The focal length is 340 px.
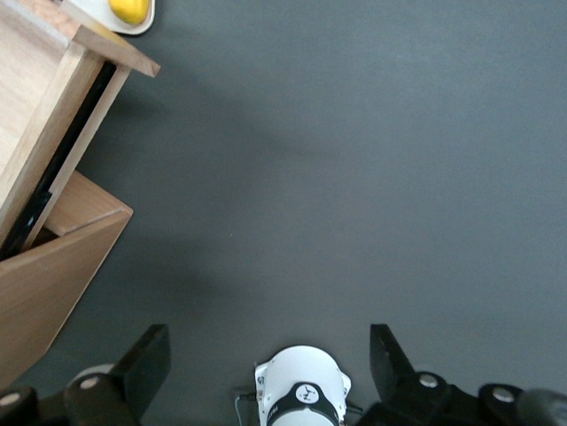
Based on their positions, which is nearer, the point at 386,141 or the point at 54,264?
the point at 54,264

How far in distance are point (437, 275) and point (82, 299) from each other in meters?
0.674

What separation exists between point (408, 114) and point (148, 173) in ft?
1.485

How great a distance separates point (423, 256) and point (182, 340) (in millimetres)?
489

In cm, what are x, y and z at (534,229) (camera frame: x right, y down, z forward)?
(44.5, 2.9, 60.9)

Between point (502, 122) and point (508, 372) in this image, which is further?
point (508, 372)

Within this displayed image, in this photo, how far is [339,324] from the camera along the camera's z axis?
0.660 meters

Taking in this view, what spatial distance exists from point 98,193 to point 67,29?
38.9 cm

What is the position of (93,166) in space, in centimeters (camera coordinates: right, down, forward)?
(-33.6, -8.2, 58.7)

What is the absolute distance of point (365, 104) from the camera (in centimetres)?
55.9

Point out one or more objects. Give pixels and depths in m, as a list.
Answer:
- cabinet (53, 266): 0.418 m

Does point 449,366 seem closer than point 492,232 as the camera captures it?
No

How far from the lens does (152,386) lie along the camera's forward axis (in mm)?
124

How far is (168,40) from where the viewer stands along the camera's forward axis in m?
0.537

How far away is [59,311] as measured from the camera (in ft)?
1.774

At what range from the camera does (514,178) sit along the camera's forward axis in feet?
1.925

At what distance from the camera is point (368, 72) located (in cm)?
54.7

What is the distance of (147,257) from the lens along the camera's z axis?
0.629m
